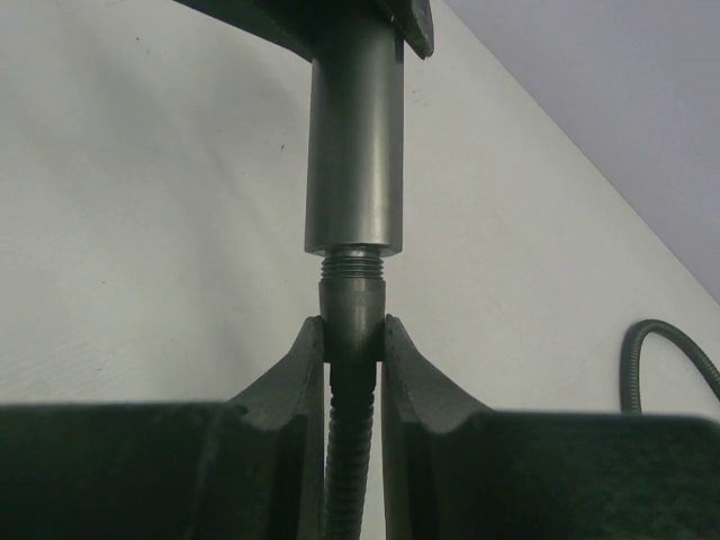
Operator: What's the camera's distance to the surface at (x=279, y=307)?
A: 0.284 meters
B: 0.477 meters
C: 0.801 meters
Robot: A
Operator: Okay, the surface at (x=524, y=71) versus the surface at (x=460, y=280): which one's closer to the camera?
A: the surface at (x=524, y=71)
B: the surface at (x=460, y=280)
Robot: B
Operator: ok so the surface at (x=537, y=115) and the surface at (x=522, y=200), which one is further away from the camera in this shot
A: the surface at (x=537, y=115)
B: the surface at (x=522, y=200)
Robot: A
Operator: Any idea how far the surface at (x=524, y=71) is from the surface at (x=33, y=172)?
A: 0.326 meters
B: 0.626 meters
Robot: B
